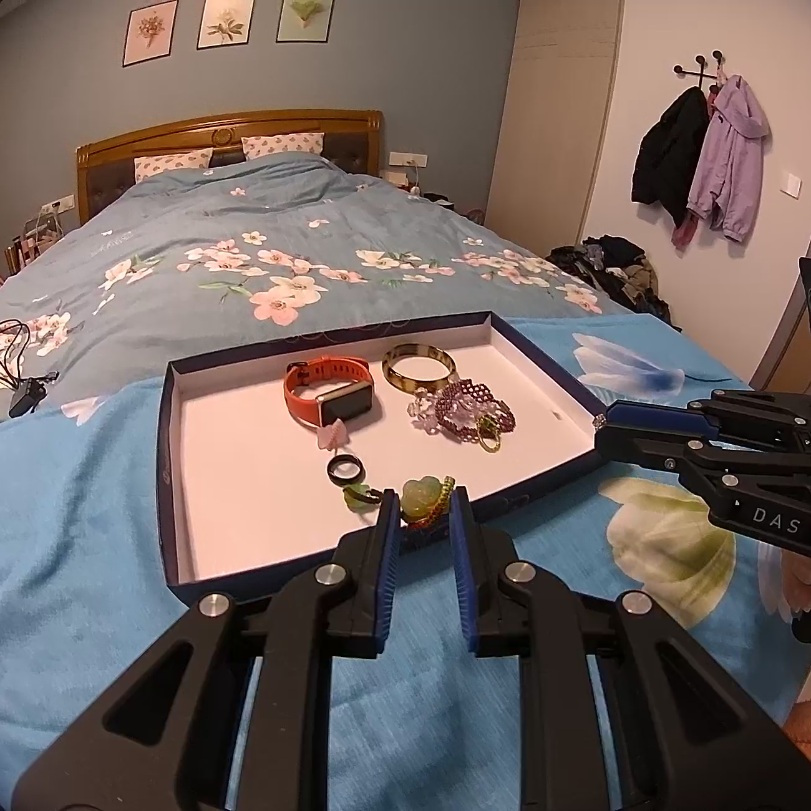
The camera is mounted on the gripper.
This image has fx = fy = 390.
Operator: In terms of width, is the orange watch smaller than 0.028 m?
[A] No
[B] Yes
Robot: A
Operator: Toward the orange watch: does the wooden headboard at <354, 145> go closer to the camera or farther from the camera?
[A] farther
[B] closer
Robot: B
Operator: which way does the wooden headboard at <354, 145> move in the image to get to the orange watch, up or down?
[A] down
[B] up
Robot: A
